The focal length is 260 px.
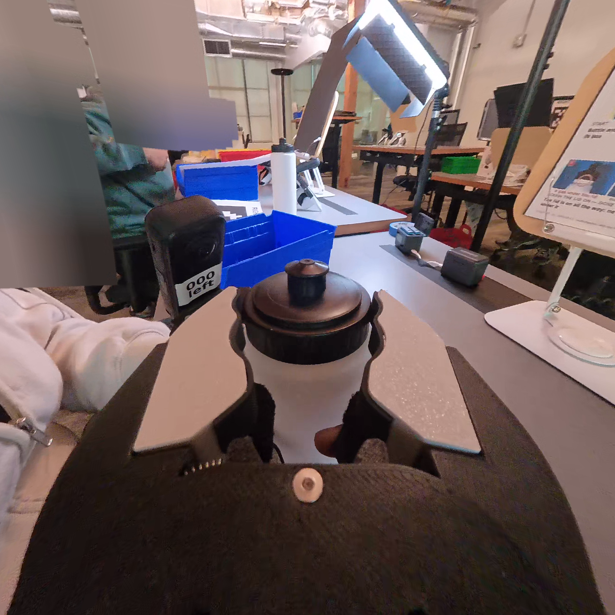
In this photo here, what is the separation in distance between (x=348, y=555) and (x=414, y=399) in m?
0.041

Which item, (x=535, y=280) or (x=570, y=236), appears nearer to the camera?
(x=570, y=236)

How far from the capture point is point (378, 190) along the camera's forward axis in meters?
3.227

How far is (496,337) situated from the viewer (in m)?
0.416

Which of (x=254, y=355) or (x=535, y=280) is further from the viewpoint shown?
(x=535, y=280)

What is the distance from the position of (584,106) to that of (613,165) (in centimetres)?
9.6

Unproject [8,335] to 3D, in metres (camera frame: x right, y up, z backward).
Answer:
(-0.253, -0.024, -0.219)

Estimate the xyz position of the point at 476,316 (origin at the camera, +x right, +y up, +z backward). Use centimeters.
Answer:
(30.2, -1.7, -46.1)

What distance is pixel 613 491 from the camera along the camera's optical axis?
23.7 cm

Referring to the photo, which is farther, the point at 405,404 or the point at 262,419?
the point at 262,419

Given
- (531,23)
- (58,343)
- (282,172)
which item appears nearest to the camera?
(58,343)

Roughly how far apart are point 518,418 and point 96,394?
0.466m

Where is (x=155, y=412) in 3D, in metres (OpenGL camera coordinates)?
(-0.040, -0.027, -0.067)

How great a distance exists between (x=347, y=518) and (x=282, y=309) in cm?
8.1

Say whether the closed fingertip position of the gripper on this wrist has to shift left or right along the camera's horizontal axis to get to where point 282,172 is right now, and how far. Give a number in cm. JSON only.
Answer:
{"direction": "left", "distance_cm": 7.1}

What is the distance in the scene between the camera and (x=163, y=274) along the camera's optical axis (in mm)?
170

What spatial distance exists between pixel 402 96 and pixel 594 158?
0.753 meters

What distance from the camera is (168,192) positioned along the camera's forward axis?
1.025m

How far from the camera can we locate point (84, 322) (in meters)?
0.331

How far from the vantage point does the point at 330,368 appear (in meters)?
0.334

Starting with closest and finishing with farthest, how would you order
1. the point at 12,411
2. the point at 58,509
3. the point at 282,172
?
1. the point at 58,509
2. the point at 12,411
3. the point at 282,172

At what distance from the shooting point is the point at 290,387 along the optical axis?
0.318 meters

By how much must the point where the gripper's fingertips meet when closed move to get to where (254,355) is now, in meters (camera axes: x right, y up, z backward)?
(-0.073, -0.076, -0.220)

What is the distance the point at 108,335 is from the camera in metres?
0.287

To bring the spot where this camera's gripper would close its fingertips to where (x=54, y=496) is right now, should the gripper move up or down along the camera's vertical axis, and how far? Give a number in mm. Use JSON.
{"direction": "down", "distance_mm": 46}

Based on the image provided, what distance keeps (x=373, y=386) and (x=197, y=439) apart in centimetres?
4.8

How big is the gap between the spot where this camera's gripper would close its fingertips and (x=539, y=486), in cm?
11.3
